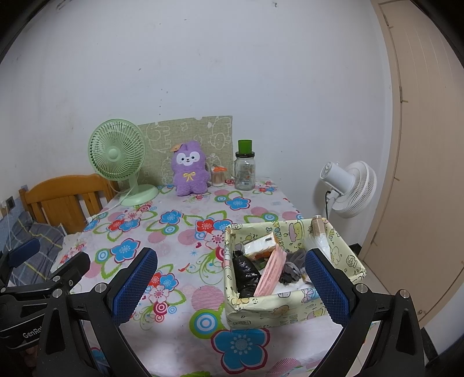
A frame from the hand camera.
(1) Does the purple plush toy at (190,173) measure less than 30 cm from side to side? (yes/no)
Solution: Yes.
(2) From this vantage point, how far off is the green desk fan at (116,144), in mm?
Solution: 468
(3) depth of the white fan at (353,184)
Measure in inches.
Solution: 26.3
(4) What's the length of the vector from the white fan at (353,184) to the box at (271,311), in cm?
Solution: 73.7
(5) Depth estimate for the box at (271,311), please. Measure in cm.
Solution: 17.1
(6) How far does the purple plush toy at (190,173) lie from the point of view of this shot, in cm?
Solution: 64.3
